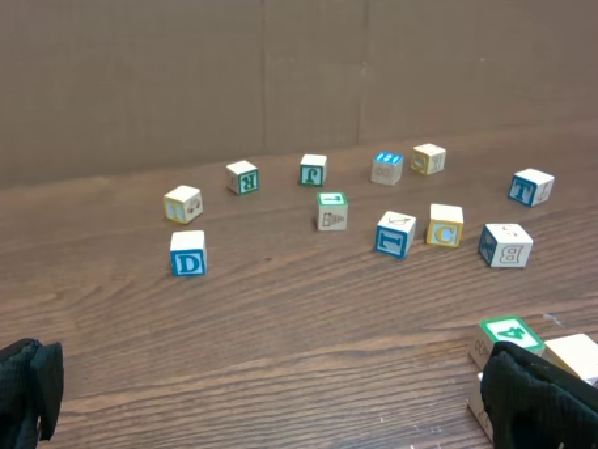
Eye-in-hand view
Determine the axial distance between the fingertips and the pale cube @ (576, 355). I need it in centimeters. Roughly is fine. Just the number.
13

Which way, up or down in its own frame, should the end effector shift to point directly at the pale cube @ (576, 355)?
down

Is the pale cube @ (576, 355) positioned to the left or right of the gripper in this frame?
right

